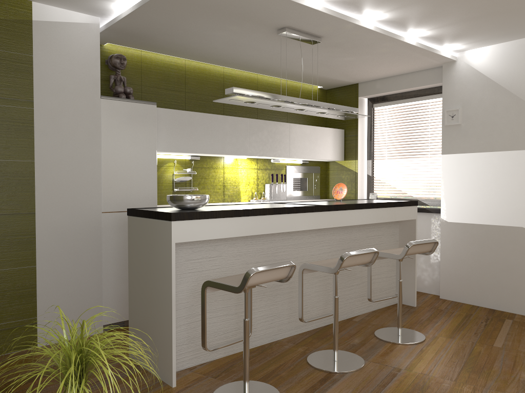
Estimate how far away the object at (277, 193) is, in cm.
580.3
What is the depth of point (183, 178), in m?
4.910
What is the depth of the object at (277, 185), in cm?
575.1
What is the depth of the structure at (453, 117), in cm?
503.0
